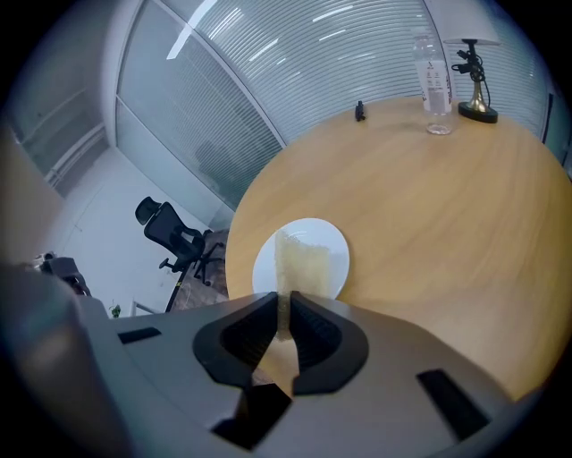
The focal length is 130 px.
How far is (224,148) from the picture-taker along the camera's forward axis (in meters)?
0.98

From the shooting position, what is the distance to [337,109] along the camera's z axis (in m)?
0.57

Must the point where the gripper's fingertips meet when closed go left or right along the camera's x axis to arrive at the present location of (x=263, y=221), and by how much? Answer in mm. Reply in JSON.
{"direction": "left", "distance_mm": 46}

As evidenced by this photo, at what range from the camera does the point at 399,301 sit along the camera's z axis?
0.10 metres

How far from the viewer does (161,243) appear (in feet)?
3.66

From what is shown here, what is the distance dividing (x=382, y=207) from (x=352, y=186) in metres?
0.07

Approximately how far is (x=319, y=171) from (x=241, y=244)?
0.26 m

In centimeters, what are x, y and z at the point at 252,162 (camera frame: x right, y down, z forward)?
(-27.7, -53.5, 105.2)

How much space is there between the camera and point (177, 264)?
1.36m

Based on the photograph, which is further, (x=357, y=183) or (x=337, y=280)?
(x=357, y=183)

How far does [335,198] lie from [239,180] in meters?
1.23

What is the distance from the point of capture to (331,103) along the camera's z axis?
554 mm

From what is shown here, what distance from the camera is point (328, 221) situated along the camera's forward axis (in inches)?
8.17

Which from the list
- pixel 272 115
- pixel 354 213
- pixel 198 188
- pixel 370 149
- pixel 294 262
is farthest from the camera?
pixel 198 188

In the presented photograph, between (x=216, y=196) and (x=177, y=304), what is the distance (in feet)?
6.22

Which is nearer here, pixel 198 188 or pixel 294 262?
pixel 294 262

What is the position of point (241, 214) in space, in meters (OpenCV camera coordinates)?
(-0.140, -0.039, 0.420)

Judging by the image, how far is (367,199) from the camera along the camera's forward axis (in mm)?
187

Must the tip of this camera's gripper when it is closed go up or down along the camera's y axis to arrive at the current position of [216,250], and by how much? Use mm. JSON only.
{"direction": "down", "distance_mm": 319}

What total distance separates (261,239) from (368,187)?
225mm

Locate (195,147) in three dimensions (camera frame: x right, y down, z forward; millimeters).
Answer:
(-831, -730, 1006)

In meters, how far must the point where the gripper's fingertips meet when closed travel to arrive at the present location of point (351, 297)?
0.08

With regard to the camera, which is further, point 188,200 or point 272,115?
point 188,200

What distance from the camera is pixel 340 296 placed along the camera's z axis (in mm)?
133

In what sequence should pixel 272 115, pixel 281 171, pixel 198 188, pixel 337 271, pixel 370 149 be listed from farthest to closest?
pixel 198 188 → pixel 272 115 → pixel 281 171 → pixel 370 149 → pixel 337 271

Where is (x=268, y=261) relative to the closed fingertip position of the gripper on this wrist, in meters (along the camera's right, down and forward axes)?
(-0.021, 0.004, 0.109)

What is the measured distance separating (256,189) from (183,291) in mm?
2359
